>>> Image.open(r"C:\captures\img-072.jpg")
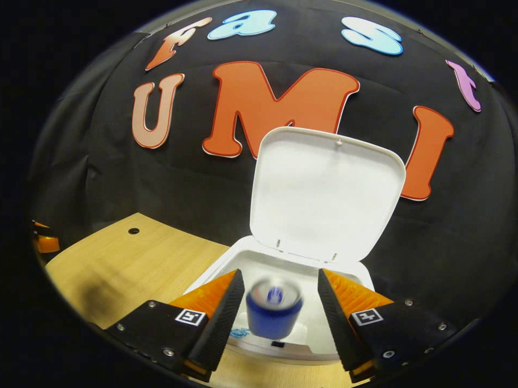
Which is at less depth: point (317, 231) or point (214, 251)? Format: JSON {"answer": "point (317, 231)"}
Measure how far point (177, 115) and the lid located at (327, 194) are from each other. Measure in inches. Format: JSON {"answer_in": 18.2}
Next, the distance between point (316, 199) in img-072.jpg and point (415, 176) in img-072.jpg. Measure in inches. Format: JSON {"answer_in": 13.7}
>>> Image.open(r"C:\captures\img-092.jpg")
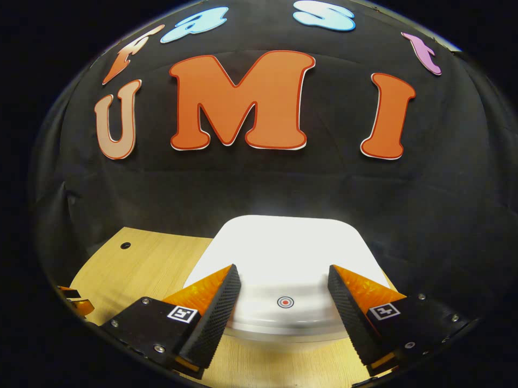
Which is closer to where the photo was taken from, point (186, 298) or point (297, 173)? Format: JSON {"answer": "point (186, 298)"}
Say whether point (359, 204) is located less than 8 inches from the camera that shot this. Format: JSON {"answer": false}
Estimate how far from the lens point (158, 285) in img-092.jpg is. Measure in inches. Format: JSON {"answer_in": 14.8}
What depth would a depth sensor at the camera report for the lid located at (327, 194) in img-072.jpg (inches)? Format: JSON {"answer_in": 7.5}
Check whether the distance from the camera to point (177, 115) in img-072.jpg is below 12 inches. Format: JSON {"answer": false}
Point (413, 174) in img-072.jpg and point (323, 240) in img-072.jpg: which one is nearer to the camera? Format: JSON {"answer": "point (323, 240) in img-072.jpg"}
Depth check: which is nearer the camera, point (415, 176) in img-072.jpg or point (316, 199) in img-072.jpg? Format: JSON {"answer": "point (316, 199) in img-072.jpg"}
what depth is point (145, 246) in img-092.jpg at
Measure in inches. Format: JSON {"answer_in": 20.9}
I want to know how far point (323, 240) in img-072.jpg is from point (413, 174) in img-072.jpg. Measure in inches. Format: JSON {"answer_in": 13.2}
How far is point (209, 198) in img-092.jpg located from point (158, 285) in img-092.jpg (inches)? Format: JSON {"answer_in": 13.4}
